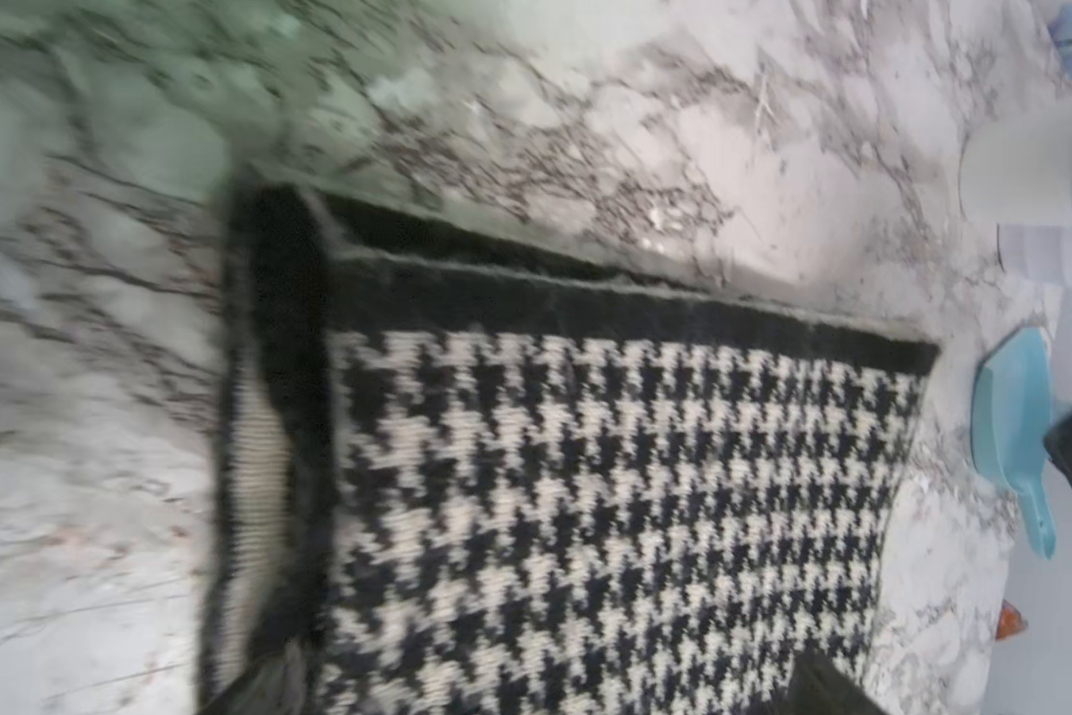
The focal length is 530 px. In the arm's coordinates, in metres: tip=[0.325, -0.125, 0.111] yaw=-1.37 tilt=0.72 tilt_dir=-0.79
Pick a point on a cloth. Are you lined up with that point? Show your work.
Cloth: at (585, 506)
Spot straight below the gripper: (391, 547)
Error right in the picture: about 0.072 m
Error up in the picture: about -0.003 m
Picture right, in the arm's axes = (cos(yaw), sin(yaw)) = (cos(-1.37), sin(-1.37)) = (0.199, -0.980)
Picture up, in the arm's axes = (-sin(yaw), cos(yaw)) = (0.980, 0.199)
Move = error right * picture right + error up * picture up = 0.072 * (0.199, -0.980) + (-0.003) * (0.980, 0.199) = (0.011, -0.071) m
New position = tip + move = (0.325, -0.125) + (0.011, -0.071) = (0.336, -0.196) m
Distance to move = sqrt(0.011^2 + (-0.071)^2) = 0.072 m
Lined up (within 0.02 m)? 0.072 >= 0.02, so no
